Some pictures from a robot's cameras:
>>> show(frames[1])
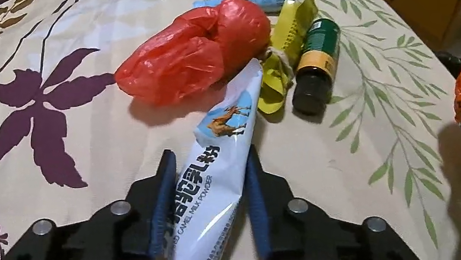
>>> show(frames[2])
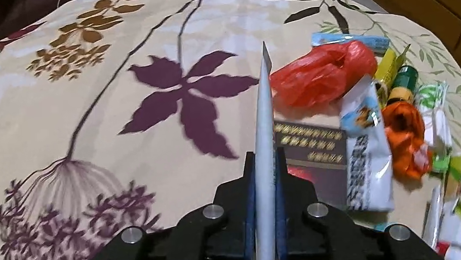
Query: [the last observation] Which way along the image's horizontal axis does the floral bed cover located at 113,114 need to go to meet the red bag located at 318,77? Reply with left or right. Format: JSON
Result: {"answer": "right"}
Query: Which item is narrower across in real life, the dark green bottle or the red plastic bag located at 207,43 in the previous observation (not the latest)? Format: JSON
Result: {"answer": "dark green bottle"}
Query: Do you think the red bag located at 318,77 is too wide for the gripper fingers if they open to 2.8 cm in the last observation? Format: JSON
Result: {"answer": true}
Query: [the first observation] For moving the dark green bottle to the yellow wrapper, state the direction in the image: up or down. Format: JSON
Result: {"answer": "up"}
